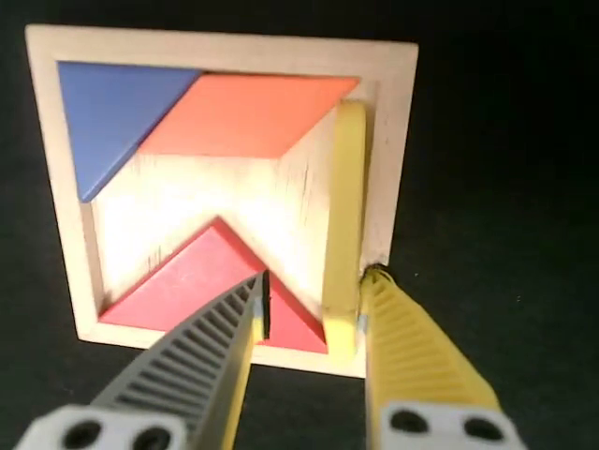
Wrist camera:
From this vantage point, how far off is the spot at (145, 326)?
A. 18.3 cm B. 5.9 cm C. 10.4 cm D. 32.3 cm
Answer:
A
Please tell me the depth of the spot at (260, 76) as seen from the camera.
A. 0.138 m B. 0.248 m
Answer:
A
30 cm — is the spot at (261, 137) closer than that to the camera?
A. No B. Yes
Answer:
B
